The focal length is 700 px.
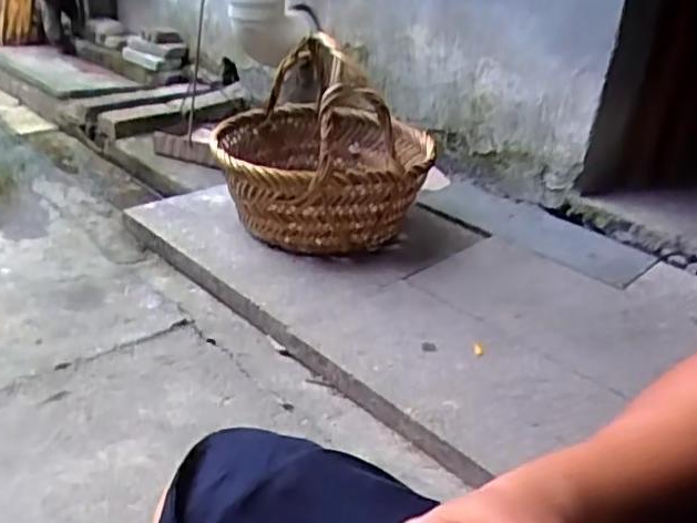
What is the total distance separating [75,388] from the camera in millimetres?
1065

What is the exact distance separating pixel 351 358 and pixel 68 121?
1661 millimetres

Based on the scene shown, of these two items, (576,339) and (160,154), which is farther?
(160,154)

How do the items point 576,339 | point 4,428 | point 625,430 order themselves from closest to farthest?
point 625,430, point 4,428, point 576,339

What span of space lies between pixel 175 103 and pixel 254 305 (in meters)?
1.12

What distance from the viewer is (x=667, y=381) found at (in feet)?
1.14

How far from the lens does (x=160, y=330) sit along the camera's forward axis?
127.1cm

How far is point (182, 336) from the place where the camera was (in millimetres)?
1267

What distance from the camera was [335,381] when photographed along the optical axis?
114.5cm

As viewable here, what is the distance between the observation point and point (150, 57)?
267.0 cm

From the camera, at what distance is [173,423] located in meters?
1.05

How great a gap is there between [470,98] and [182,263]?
855mm

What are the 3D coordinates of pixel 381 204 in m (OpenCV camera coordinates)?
(0.067, -0.116, 1.414)

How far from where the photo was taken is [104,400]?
106.4 cm

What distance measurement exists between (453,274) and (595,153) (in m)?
0.47

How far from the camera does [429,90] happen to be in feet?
6.17

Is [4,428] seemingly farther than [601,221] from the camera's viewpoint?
No

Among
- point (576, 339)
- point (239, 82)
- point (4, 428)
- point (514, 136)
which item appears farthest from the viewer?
point (239, 82)

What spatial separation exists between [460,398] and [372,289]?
1.110ft

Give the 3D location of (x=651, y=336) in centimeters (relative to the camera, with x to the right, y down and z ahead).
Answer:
(54.5, 13.5, 127.2)

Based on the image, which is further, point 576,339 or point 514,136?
point 514,136

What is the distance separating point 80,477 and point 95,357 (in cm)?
27.4

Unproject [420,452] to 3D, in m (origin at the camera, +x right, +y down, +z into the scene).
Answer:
(0.105, 0.280, 1.024)
